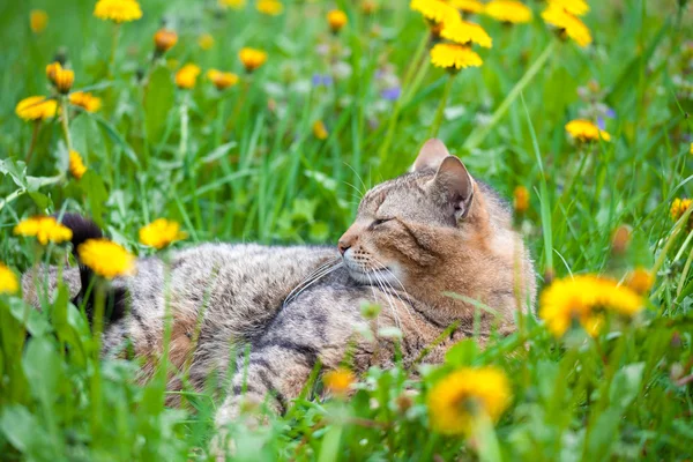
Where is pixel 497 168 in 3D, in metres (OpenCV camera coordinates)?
(0.83, -0.35, 4.18)

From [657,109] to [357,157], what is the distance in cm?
182

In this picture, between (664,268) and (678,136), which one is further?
(678,136)

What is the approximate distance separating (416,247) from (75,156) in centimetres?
158

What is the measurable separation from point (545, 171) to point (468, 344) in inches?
86.8

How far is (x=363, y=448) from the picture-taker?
2.05 m

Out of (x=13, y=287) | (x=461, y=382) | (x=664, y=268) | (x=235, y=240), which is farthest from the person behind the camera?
(x=235, y=240)

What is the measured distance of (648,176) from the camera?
158 inches

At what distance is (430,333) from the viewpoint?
2777 mm

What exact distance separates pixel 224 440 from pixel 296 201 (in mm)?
2093

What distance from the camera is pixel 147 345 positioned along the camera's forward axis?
3059 millimetres

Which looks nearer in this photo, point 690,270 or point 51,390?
point 51,390

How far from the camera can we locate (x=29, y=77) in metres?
4.38

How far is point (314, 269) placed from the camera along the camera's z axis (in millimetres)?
3270

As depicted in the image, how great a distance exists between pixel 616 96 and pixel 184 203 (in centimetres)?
255

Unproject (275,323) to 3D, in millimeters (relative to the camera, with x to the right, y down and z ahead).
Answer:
(-276, 362, 2957)

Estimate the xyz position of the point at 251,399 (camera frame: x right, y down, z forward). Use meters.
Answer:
(-0.32, 0.56, 2.52)

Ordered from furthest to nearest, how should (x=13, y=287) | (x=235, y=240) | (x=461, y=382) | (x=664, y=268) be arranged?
(x=235, y=240)
(x=664, y=268)
(x=13, y=287)
(x=461, y=382)

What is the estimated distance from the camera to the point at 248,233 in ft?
13.3

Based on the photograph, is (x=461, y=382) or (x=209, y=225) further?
(x=209, y=225)

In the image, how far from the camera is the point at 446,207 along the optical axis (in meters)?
2.89

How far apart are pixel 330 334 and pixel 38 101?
69.3 inches

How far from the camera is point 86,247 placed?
2172 millimetres
